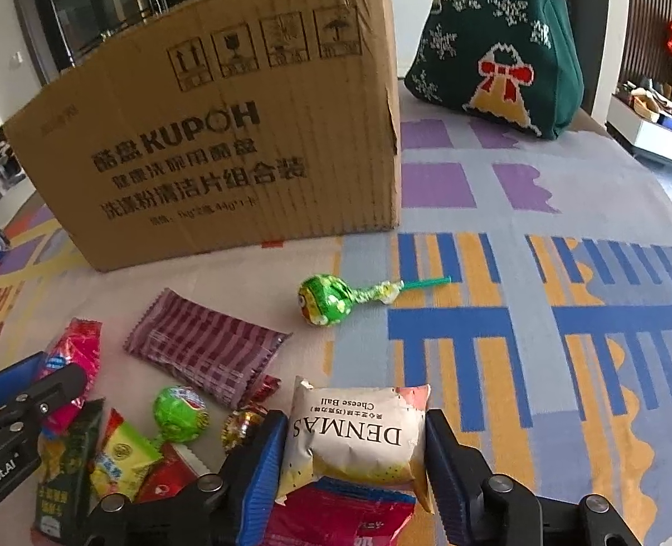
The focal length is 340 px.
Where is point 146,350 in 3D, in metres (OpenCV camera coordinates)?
(-0.104, 0.039, 0.164)

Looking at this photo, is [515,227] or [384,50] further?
[515,227]

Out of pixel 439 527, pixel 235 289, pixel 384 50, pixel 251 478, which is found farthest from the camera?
pixel 235 289

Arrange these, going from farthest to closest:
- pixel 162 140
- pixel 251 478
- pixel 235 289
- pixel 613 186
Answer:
pixel 613 186
pixel 235 289
pixel 162 140
pixel 251 478

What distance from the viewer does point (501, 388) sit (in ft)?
0.420

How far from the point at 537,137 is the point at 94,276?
40.8cm

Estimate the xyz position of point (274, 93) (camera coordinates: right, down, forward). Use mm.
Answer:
(-27, -79, 134)

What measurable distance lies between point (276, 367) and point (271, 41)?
0.143 metres

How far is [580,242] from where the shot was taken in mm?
178

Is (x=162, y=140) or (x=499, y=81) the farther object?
(x=499, y=81)

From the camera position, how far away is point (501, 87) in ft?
0.810

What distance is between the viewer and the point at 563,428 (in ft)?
0.360

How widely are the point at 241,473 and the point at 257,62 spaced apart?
0.148 metres

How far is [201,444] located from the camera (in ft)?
0.422

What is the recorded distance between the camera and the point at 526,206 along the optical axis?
20.5 centimetres

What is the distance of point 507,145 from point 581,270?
15.0 cm

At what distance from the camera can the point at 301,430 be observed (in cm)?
9.7

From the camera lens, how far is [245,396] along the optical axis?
137 millimetres

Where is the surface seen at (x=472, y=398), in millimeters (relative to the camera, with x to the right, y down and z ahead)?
(57, 51, 128)

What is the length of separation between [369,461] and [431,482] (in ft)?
0.071

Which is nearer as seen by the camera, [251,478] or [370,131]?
[251,478]

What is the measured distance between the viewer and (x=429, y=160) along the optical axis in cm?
25.4

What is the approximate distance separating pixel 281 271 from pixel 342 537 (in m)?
0.140
